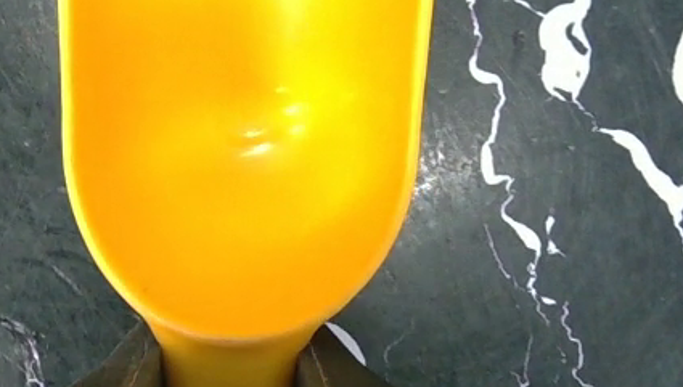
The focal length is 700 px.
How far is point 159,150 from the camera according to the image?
0.124 m

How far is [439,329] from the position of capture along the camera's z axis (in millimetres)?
181

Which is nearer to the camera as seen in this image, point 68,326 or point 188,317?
point 188,317

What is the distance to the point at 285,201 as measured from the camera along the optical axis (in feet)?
0.415

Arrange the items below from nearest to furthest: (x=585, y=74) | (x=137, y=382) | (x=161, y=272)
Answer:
(x=137, y=382) < (x=161, y=272) < (x=585, y=74)

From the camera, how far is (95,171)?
117mm

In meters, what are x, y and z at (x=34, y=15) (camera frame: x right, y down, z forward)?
(-0.069, -0.040, 0.151)

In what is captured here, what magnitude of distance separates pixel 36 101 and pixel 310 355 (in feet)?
0.303

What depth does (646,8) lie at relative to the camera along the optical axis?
0.166 metres

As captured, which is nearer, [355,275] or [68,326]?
[355,275]

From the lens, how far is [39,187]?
16.0cm

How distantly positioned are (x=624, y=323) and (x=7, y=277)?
157mm

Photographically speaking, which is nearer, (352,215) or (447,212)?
(352,215)

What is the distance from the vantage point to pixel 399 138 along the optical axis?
0.395 feet

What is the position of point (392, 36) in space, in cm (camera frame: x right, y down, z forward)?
(0.8, -2.6, 12.0)

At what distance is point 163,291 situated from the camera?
11.5cm

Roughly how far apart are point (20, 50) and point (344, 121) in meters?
0.080

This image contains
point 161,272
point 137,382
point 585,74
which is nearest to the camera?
point 137,382

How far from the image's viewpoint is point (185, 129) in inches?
4.98

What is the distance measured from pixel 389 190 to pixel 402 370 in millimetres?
78

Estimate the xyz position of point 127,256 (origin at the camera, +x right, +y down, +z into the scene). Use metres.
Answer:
(-0.037, 0.011, 0.116)
